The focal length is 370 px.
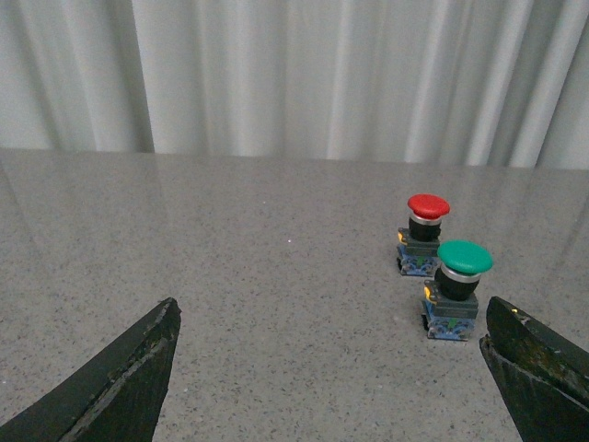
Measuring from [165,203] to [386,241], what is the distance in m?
0.29

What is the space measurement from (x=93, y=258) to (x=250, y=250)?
163 millimetres

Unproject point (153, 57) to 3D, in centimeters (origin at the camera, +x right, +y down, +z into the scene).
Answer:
(-22.7, -27.1, 58.7)

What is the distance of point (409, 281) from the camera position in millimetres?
363

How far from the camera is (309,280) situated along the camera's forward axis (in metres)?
0.36

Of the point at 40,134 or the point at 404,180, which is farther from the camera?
the point at 40,134

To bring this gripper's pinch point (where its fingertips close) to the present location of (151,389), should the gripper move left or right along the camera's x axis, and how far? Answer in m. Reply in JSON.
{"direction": "left", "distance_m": 0.041}

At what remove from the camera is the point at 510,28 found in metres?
0.56

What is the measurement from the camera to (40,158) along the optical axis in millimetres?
631

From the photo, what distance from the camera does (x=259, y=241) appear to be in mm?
417

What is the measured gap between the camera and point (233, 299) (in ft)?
1.08

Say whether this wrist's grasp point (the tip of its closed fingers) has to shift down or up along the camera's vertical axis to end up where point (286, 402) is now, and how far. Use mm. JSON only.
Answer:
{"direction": "down", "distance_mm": 96}

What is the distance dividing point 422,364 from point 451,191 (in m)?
0.35

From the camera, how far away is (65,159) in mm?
631

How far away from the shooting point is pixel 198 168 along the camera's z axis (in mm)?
611

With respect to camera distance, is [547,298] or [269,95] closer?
[547,298]

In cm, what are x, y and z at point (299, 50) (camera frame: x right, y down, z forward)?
(0.9, -29.1, 60.5)

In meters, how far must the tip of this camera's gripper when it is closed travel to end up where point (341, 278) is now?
0.27

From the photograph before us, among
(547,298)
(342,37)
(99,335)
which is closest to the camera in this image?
(99,335)

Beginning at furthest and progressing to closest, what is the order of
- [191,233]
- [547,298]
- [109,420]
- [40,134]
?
[40,134] > [191,233] > [547,298] > [109,420]

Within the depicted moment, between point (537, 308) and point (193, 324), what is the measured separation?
0.31 m

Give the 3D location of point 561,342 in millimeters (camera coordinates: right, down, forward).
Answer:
(58, 25, 79)

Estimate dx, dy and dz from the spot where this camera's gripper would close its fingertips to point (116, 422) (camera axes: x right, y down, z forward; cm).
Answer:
(-4.2, 1.6, -3.3)

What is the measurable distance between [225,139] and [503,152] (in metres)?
0.52

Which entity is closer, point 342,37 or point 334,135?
point 342,37

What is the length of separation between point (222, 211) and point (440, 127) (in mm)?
418

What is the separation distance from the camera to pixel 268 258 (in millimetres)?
389
